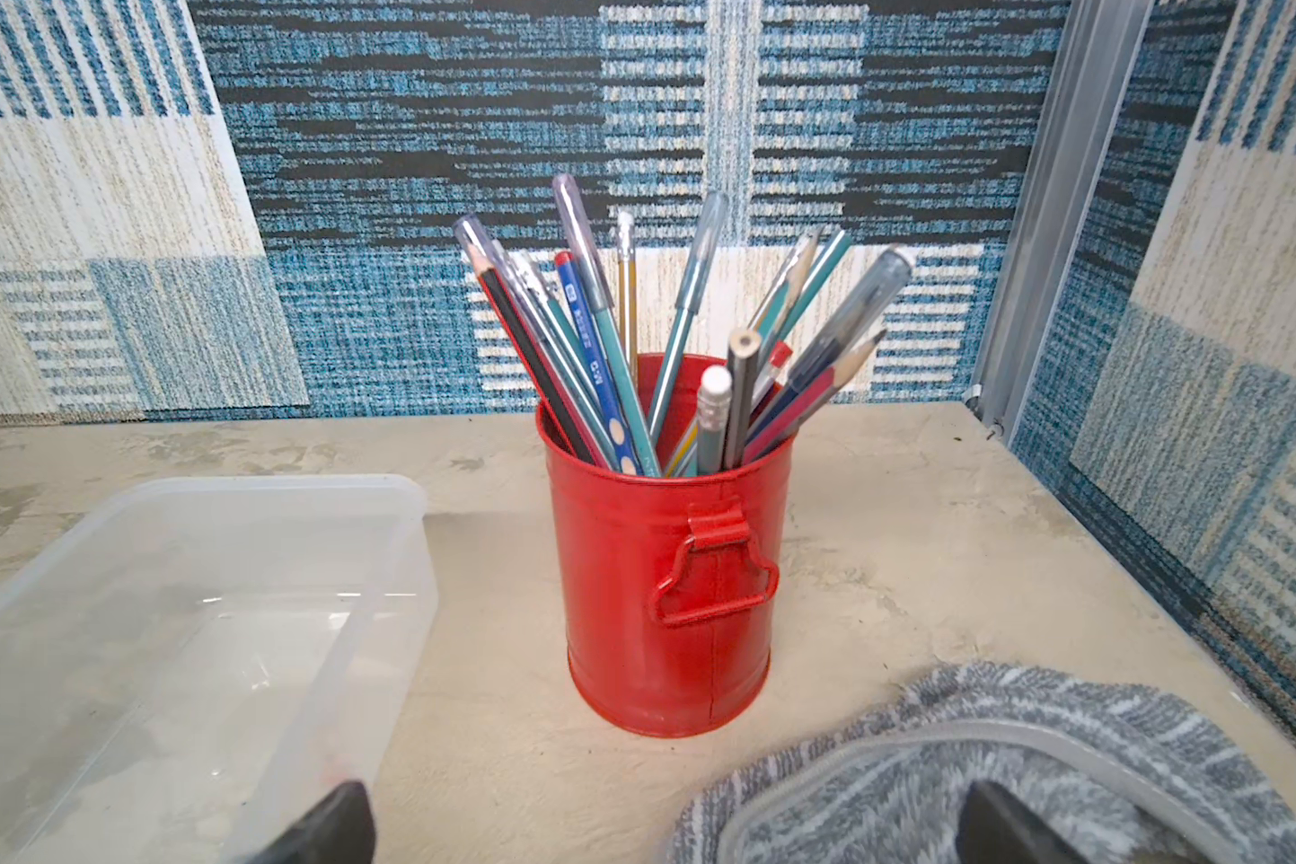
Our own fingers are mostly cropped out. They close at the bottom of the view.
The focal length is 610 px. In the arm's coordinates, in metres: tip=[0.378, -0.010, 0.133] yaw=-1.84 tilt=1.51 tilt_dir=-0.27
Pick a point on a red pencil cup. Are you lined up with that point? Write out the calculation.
Red pencil cup: pixel (665, 582)
Going straight down, the gripper lands: below the image
Error right in the image ≈ -0.003 m
Error up in the image ≈ 0.098 m
Image right, in the arm's axes = (cos(yaw), sin(yaw)) = (cos(-1.84), sin(-1.84)) = (-0.266, -0.964)
Image up, in the arm's axes = (-sin(yaw), cos(yaw)) = (0.964, -0.266)
Move = error right · image right + error up · image up = -0.003 · (-0.266, -0.964) + 0.098 · (0.964, -0.266) = (0.095, -0.023) m
Target = tip + move = (0.378, -0.010) + (0.095, -0.023) = (0.473, -0.033) m
Distance to move = √(0.095² + (-0.023)²) = 0.098 m
Lined up (within 0.02 m)? 0.098 ≥ 0.02, so no
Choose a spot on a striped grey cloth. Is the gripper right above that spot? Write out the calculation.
Striped grey cloth: pixel (878, 848)
Going straight down, the gripper lands: below the image
Error right in the image ≈ 0.059 m
Error up in the image ≈ 0.049 m
Image right, in the arm's axes = (cos(yaw), sin(yaw)) = (cos(-1.84), sin(-1.84)) = (-0.266, -0.964)
Image up, in the arm's axes = (-sin(yaw), cos(yaw)) = (0.964, -0.266)
Move = error right · image right + error up · image up = 0.059 · (-0.266, -0.964) + 0.049 · (0.964, -0.266) = (0.032, -0.070) m
Target = tip + move = (0.378, -0.010) + (0.032, -0.070) = (0.410, -0.080) m
Distance to move = √(0.032² + (-0.070)²) = 0.077 m
Lined up (within 0.02 m)? 0.077 ≥ 0.02, so no
